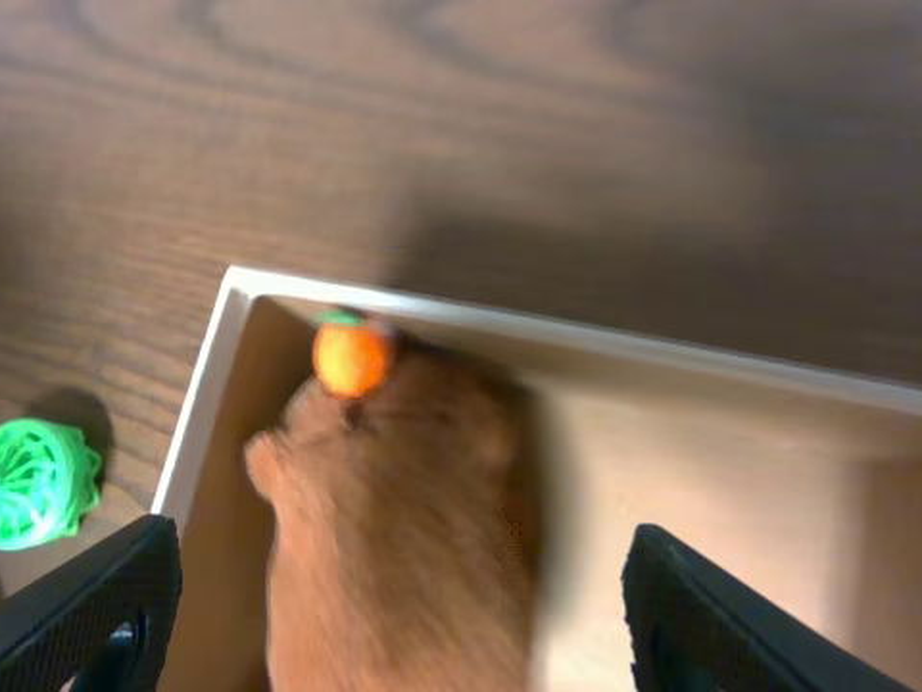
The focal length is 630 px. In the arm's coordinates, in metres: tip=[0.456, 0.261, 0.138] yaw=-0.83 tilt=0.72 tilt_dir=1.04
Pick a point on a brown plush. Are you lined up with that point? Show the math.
Brown plush: pixel (396, 579)
Where the gripper would land if lowered straight down: (452, 549)
Offset right in the image ≈ -0.012 m
Offset up in the image ≈ -0.008 m
Image right, in the arm's axes = (cos(yaw), sin(yaw)) = (cos(-0.83), sin(-0.83)) = (0.675, -0.738)
Image up, in the arm's axes = (-sin(yaw), cos(yaw)) = (0.738, 0.675)
Move = offset right × image right + offset up × image up = -0.012 × (0.675, -0.738) + (-0.008) × (0.738, 0.675) = (-0.014, 0.003) m
Goal = tip + move = (0.456, 0.261) + (-0.014, 0.003) = (0.442, 0.264) m
Distance to move = √((-0.014)² + 0.003²) = 0.014 m
Lined up (within 0.02 m)? 0.014 < 0.02, so yes
